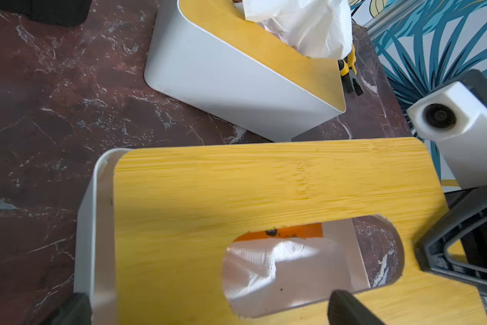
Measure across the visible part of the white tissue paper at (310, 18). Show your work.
Real span ~ 9.5 cm
Endpoints: (245, 18), (351, 18)
Apparent span = 351 - 245 = 106 px
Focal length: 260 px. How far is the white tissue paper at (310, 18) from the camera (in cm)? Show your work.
Depth = focal length * real span / apparent span = 260 * 9.5 / 106 = 23.3 cm
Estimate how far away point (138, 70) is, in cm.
27.8
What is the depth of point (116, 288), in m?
0.107
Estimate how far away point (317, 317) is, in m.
0.128
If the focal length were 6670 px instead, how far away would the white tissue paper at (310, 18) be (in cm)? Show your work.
Depth = focal length * real span / apparent span = 6670 * 9.5 / 106 = 597.8 cm
